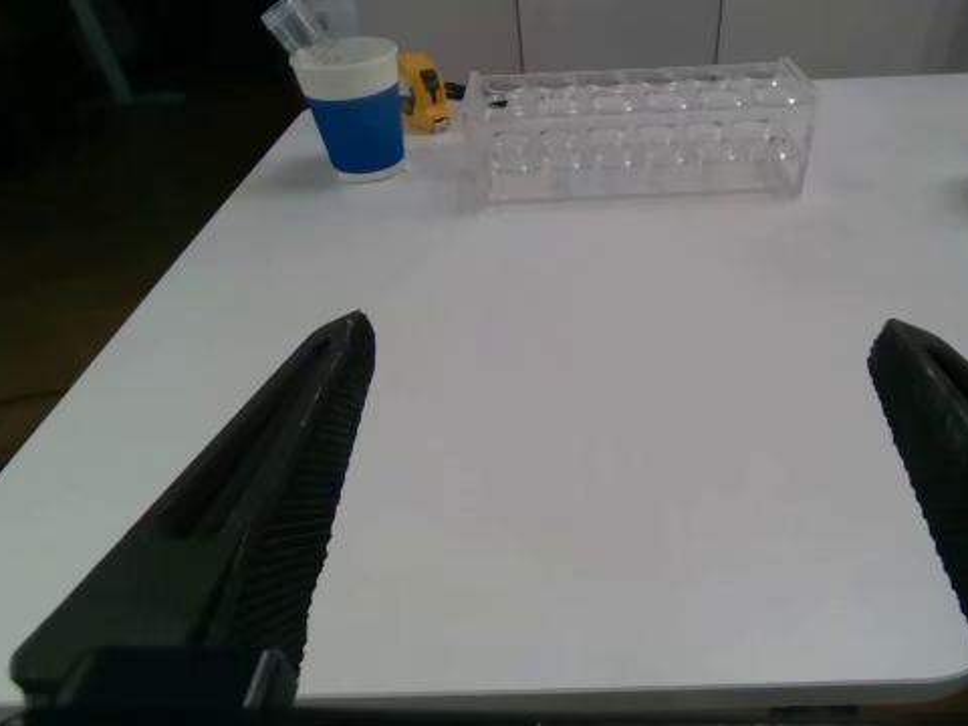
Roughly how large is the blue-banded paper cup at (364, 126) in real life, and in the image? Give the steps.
Physical span ≈ 10.7 cm
Edge pixels: (339, 42), (380, 179)
Span in the image = √((380 - 339)² + (179 - 42)²) = 143 px
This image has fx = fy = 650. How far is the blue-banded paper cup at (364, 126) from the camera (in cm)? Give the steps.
Distance = focal length × physical span / span in the image = 650 × 10.7 / 143 = 48.6 cm
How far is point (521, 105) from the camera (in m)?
0.447
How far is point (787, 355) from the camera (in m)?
0.334
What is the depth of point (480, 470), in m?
0.285
